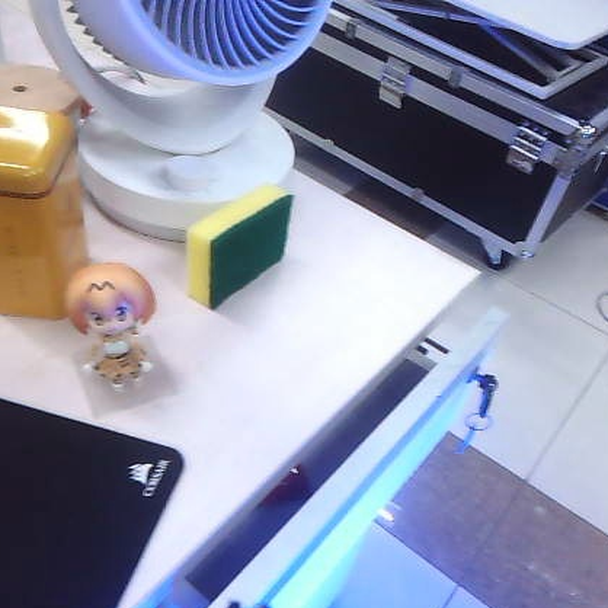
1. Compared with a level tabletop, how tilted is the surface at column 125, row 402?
0 deg.
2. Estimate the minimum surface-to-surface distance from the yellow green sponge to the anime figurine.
79 millimeters.
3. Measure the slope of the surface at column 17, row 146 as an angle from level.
2 deg.
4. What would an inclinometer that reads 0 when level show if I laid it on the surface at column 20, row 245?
90 deg.
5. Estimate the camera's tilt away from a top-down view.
48 deg.
